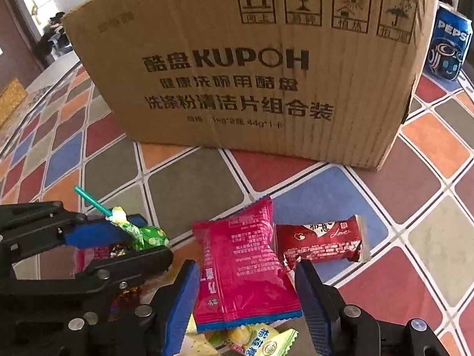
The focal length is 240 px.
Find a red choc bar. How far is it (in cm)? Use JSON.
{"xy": [321, 242], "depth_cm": 12.8}
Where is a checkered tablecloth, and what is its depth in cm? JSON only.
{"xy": [437, 236], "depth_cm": 13.2}
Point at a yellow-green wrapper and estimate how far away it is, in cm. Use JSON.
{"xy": [267, 349], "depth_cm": 10.9}
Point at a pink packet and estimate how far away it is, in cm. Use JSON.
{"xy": [244, 271], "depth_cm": 11.5}
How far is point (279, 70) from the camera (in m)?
0.113
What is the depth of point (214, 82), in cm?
13.2
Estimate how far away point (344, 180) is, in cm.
16.6
